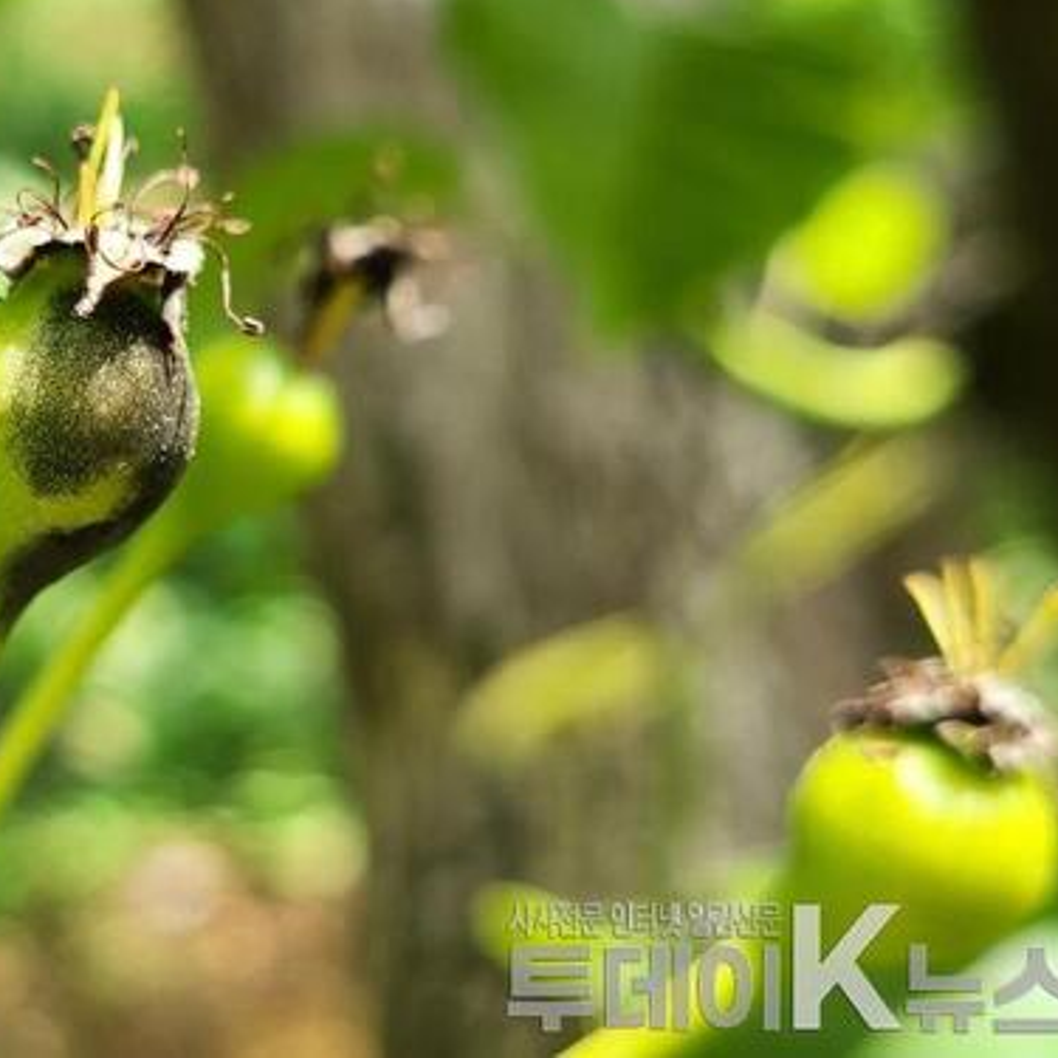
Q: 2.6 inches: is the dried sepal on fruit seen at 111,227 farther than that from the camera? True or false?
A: True
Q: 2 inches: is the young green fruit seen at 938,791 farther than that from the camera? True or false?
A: True
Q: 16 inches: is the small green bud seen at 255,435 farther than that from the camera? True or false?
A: False
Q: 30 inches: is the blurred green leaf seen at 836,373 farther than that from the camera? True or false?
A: False
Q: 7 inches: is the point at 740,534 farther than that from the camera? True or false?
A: True
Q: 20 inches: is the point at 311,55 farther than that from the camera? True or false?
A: False
